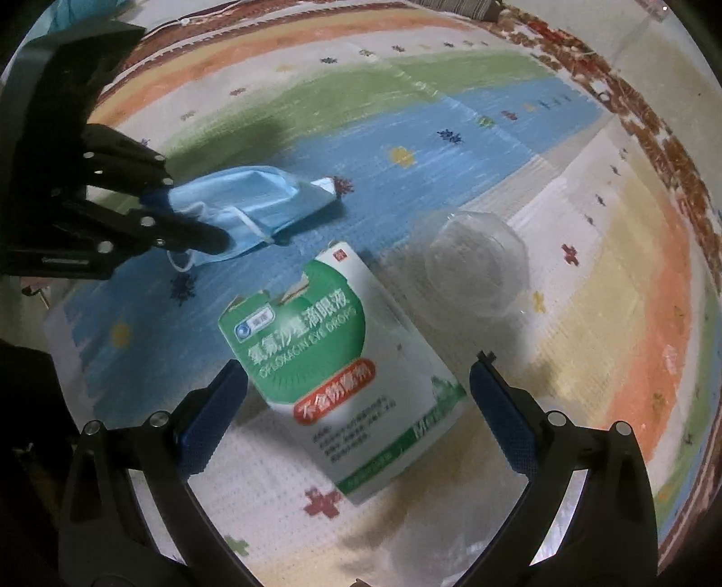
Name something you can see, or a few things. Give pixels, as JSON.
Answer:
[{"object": "crumpled clear plastic bottle", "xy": [479, 267]}]

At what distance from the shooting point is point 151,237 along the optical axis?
10.6 centimetres

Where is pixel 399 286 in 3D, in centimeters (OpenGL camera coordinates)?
(2.3, 0.0, -15.1)

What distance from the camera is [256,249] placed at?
0.509 ft

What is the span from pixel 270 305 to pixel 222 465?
8.9cm

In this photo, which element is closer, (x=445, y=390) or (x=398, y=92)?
(x=445, y=390)

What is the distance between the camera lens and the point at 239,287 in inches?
5.73

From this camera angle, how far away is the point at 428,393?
0.349 ft

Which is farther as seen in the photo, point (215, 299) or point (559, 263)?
point (559, 263)

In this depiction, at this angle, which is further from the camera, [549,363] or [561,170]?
[561,170]

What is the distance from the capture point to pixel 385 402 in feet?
0.34

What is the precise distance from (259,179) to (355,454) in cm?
12.7

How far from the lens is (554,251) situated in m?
0.17

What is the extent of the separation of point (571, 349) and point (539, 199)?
0.398ft

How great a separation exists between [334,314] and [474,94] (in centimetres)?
30.3

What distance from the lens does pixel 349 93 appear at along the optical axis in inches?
8.77

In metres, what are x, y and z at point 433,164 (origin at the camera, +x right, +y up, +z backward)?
(0.057, 0.091, -0.189)

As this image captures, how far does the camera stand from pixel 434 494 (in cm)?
11.0
